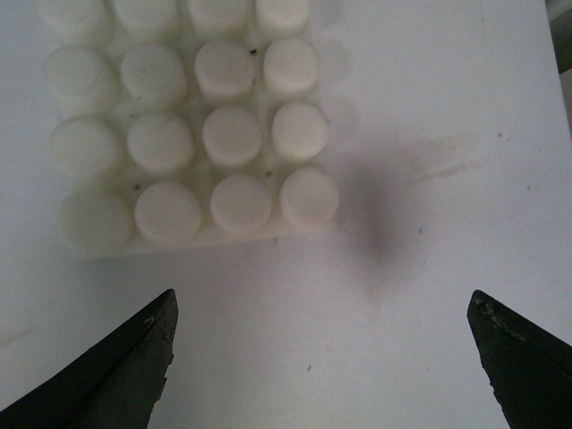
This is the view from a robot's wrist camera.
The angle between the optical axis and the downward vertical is 10°.
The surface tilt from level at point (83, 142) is 5°.
